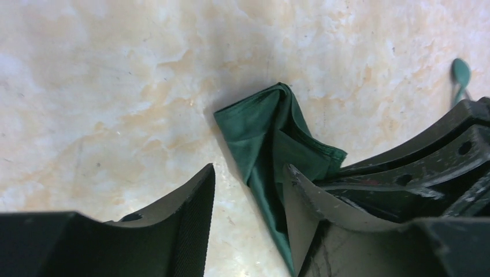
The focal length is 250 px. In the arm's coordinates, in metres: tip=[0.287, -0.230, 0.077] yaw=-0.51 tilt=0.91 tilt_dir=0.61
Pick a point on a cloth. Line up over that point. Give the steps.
Cloth: at (262, 126)
Where the gripper would land: (211, 156)
Error right in the image ≈ 0.044 m
Error up in the image ≈ 0.024 m
Image right, in the arm's axes = (cos(yaw), sin(yaw)) = (cos(-0.51), sin(-0.51)) = (0.873, -0.488)
Image up, in the arm's axes = (-sin(yaw), cos(yaw)) = (0.488, 0.873)
Move = error right × image right + error up × image up = 0.044 × (0.873, -0.488) + 0.024 × (0.488, 0.873) = (0.050, -0.001) m
Target = tip + move = (0.287, -0.230) + (0.050, -0.001) = (0.337, -0.231) m
Distance to move = √(0.050² + (-0.001)²) = 0.050 m
Lined up to begin with (within 0.02 m)? 0.050 ≥ 0.02, so no
